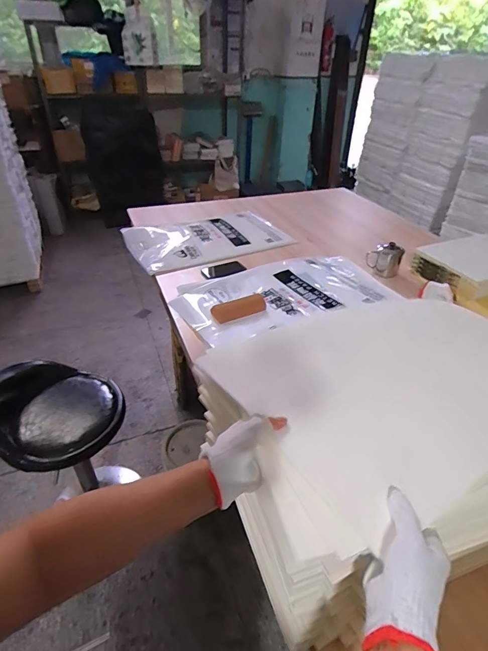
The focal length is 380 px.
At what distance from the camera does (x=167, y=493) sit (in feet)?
1.356

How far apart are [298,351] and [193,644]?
105.3cm

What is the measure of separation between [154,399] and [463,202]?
205.8 cm

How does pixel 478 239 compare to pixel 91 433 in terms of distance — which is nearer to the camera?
pixel 91 433

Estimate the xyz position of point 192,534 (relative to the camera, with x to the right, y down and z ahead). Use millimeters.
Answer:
(-183, 733, 1352)

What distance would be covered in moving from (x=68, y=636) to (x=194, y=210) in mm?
1642

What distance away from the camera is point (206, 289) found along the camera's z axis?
118.3 centimetres

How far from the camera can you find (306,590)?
44.9 centimetres

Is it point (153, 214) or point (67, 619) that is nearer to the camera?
point (67, 619)

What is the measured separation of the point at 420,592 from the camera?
32.1cm

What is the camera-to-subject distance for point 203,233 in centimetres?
147.7

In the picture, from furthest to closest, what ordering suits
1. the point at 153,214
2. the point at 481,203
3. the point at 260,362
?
the point at 481,203 → the point at 153,214 → the point at 260,362

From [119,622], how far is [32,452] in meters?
0.602

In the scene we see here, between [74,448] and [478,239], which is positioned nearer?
[74,448]

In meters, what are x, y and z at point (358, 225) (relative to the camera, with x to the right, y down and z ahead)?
(0.549, -0.479, 1.840)

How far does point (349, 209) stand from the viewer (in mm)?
1844

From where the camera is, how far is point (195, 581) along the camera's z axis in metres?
1.257

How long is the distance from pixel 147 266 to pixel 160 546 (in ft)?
3.179

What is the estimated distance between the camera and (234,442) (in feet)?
1.465

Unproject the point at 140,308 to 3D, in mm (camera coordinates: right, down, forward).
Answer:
(-660, -110, 2449)

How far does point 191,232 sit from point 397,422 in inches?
44.35

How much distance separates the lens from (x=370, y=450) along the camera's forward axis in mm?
499

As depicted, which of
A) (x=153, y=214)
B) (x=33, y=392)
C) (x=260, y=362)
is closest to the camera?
(x=260, y=362)
